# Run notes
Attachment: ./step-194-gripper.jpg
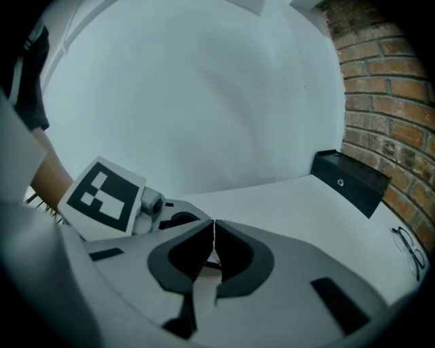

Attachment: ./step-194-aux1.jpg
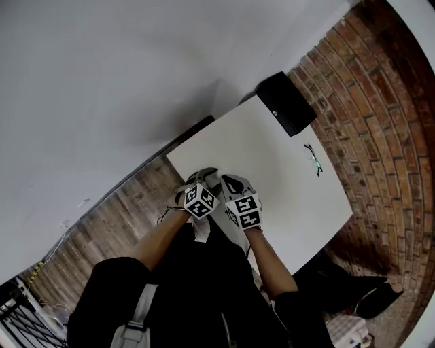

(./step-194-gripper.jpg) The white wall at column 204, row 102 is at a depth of 296 millimeters.
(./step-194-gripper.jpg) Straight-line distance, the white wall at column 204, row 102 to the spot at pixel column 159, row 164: 313 millimeters.
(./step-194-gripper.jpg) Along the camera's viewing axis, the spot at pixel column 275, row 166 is 320 millimeters out.
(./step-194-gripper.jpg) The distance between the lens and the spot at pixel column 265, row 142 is 300 millimeters.
